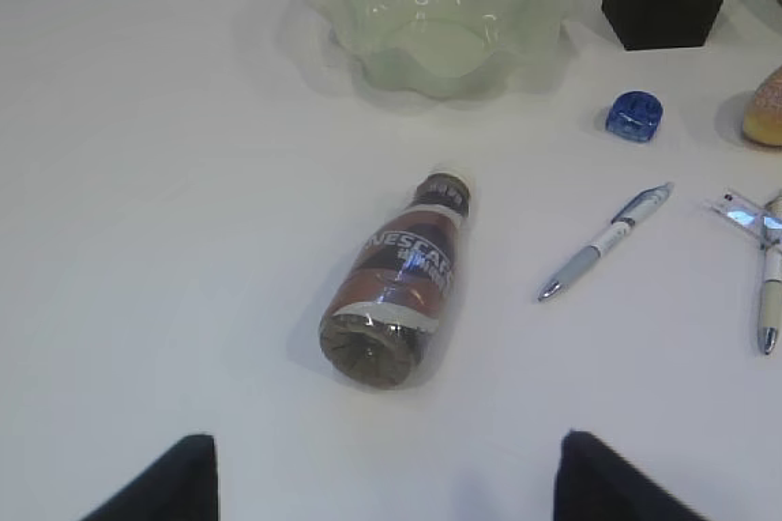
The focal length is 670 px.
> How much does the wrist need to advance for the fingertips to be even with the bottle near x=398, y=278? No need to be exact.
0.23 m more.
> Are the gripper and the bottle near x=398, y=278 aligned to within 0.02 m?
no
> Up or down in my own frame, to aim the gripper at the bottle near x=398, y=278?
You'd move down.
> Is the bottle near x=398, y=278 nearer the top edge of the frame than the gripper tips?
Yes.
